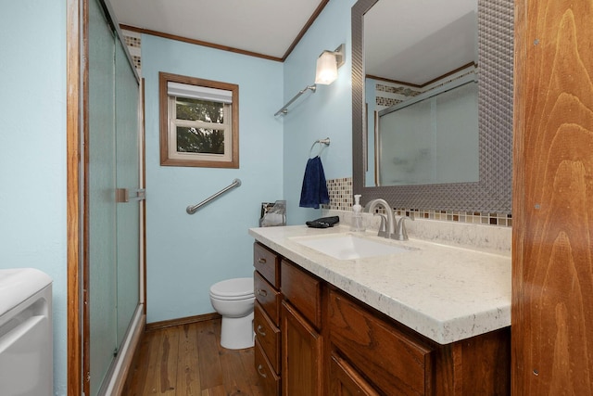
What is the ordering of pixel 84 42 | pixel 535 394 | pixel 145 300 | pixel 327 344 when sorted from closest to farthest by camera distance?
pixel 535 394, pixel 327 344, pixel 84 42, pixel 145 300

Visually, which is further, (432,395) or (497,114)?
(497,114)

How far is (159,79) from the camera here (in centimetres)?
204

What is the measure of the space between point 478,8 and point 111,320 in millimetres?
1927

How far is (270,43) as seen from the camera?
2176mm

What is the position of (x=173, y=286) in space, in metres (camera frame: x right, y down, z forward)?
(-0.96, 0.69, 2.08)

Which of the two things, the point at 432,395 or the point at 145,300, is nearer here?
the point at 432,395

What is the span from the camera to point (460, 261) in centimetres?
73

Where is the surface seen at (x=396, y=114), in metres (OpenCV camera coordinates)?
(0.46, -0.38, 1.22)

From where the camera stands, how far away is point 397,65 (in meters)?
1.19

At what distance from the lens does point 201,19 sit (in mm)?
1882

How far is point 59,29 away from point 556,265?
1348mm

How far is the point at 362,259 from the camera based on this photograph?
76cm

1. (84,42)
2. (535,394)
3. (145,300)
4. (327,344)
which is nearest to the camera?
(535,394)

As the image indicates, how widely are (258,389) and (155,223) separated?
1352 millimetres

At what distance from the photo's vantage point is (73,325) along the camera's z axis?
850 mm

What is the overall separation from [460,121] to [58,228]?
1.37m

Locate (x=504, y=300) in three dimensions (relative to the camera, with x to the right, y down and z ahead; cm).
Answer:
(37, 18, 47)

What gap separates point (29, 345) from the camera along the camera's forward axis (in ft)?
2.18

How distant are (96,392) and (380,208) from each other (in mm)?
1422

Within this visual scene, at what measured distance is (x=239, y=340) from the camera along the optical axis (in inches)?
70.0

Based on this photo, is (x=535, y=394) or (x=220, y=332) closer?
(x=535, y=394)

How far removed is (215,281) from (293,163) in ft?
3.82
